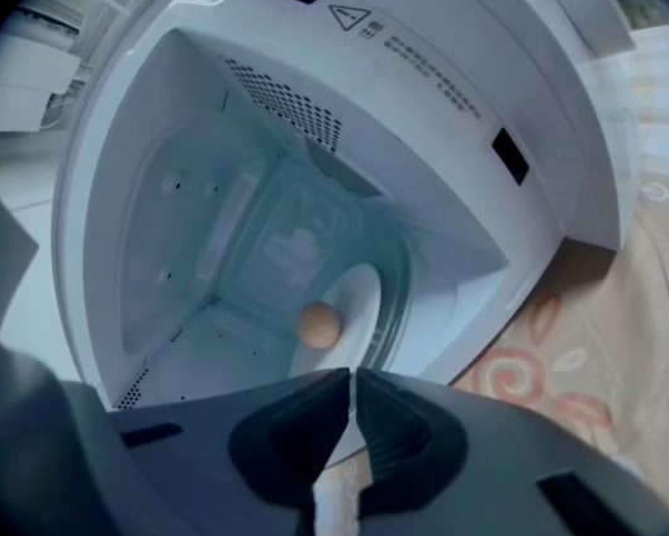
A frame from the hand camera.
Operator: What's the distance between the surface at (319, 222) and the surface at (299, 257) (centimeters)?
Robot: 6.7 cm.
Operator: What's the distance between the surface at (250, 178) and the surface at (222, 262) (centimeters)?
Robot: 14.4 cm.
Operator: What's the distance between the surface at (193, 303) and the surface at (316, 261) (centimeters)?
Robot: 20.5 cm.
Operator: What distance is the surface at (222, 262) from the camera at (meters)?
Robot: 0.300 m.
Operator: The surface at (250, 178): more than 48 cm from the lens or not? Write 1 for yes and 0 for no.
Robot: 0
